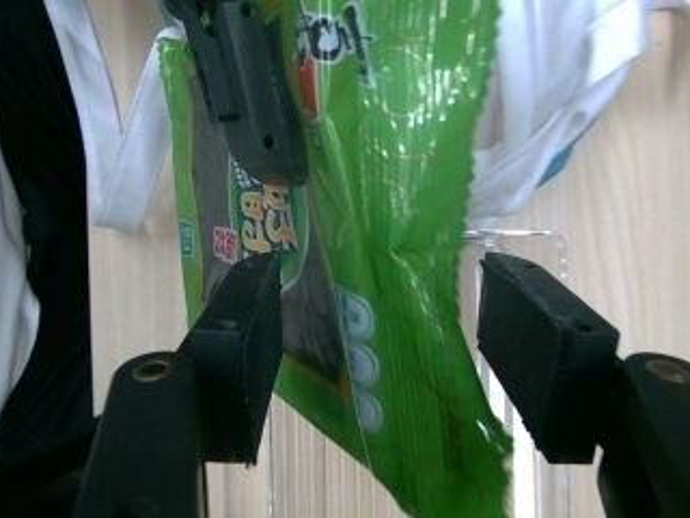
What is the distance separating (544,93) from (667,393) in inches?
8.32

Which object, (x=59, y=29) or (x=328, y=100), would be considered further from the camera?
(x=59, y=29)

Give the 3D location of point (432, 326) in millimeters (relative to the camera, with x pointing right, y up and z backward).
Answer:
(20, -16, -109)

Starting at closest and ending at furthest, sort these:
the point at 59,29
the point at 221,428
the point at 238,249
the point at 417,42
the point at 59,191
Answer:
the point at 221,428, the point at 417,42, the point at 238,249, the point at 59,29, the point at 59,191

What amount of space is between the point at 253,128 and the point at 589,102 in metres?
0.182

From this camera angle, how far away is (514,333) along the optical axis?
3.51 inches

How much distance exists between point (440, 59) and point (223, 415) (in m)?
0.086

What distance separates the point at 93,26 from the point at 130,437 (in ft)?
1.112

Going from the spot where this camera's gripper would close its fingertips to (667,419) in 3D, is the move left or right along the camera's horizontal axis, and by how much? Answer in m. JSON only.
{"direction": "right", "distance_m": 0.033}

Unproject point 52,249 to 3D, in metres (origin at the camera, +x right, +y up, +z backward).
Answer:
(-0.215, 0.007, -0.340)

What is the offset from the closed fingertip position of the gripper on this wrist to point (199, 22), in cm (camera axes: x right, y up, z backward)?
(-5.1, 7.9, -2.6)

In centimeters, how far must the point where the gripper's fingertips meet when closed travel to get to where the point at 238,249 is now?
6.9

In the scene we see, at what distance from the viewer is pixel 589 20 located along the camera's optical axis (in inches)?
9.12

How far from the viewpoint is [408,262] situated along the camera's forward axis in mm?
110

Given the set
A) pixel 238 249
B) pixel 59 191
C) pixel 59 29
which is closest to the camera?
pixel 238 249

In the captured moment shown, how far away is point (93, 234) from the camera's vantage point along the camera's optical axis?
1.010 ft

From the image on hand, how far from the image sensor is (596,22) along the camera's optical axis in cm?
20.2

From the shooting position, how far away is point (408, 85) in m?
0.105

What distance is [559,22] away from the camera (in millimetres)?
242

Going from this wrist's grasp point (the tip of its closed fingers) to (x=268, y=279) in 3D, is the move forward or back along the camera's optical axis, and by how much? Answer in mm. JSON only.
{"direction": "back", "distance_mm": 19}

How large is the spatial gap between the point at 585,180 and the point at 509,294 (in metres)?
0.270

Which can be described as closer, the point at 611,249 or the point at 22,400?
the point at 611,249

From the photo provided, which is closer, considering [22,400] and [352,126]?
[352,126]

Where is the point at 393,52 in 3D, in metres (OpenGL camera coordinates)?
(0.011, 0.046, -0.105)

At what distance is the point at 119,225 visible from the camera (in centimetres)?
27.7

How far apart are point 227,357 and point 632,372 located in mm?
61

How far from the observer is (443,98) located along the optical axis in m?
0.105
